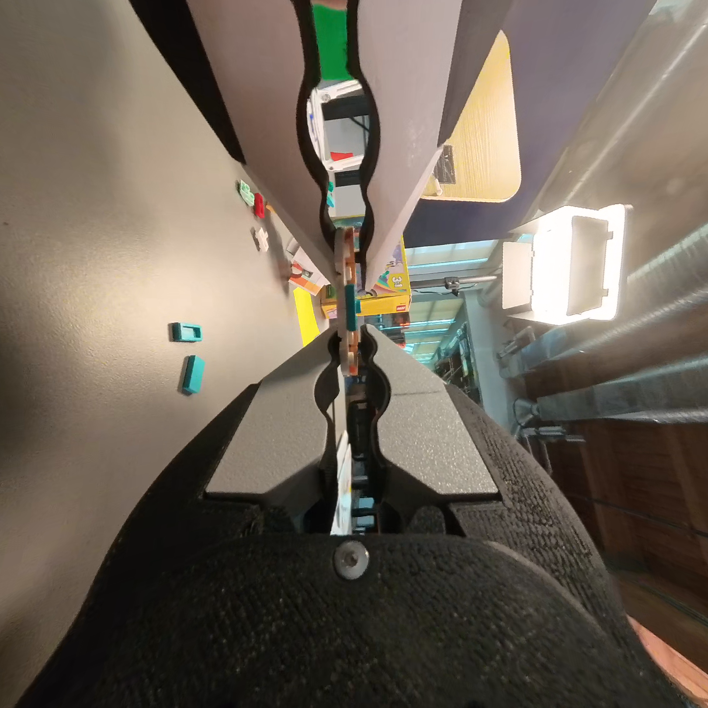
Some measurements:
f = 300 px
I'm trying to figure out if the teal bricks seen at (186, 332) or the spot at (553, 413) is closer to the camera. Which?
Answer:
the teal bricks seen at (186, 332)
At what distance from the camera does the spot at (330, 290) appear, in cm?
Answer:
47.9 centimetres
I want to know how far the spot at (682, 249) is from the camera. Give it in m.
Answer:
1.911 metres
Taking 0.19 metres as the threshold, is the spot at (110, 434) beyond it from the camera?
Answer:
no
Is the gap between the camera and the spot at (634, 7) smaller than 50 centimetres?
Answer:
no
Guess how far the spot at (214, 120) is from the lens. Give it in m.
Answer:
0.084 metres
